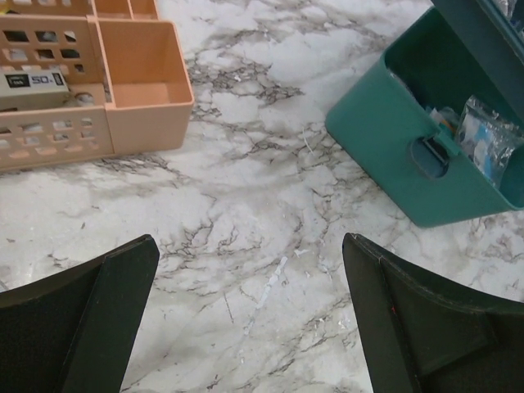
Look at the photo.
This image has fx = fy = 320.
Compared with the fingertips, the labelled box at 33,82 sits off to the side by 189 mm left.
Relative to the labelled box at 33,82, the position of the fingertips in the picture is lower.
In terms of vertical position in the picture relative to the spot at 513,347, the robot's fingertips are further up.
